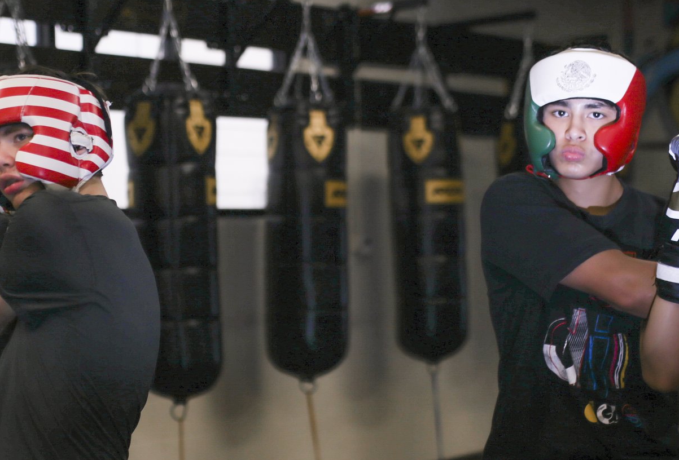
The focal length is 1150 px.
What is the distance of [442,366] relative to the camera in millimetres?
6588

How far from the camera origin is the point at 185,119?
4376 millimetres

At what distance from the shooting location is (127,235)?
1.81 meters

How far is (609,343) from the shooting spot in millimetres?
1844

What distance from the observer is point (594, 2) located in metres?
7.67

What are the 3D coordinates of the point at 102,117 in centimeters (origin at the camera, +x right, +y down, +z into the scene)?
(-40, -19, 196)

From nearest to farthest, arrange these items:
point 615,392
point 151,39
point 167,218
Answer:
point 615,392
point 167,218
point 151,39

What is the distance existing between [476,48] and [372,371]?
78.9 inches

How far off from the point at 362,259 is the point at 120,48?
70.6 inches

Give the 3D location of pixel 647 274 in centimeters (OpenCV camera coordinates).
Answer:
(45, 7, 172)

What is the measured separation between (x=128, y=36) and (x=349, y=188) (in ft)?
4.90

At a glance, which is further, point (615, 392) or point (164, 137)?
point (164, 137)

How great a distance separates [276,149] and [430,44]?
1856 mm

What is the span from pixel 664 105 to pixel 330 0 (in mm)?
2520

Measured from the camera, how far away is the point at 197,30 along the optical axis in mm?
5208

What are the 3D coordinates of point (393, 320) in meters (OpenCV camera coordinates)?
(0.29, 0.50, 6.32)

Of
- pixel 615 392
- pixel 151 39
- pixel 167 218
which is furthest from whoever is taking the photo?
pixel 151 39

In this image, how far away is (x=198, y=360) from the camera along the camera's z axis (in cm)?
435

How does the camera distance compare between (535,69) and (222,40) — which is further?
(222,40)

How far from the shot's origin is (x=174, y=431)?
5.09m

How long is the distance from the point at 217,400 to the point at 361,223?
136cm

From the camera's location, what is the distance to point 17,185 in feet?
6.14

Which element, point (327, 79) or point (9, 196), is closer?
point (9, 196)
